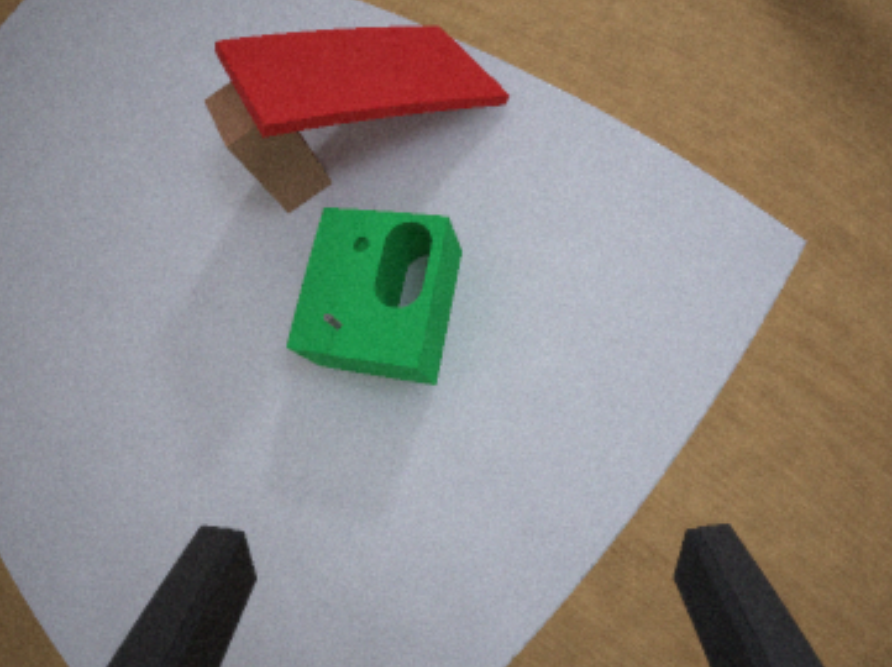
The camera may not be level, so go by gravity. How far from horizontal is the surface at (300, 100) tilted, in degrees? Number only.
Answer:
34
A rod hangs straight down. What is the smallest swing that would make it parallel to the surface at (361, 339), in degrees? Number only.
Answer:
90
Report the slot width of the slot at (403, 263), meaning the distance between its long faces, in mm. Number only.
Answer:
30
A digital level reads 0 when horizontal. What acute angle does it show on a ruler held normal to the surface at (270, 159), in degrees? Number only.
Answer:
0
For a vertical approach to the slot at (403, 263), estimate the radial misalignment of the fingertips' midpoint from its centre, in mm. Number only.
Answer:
157
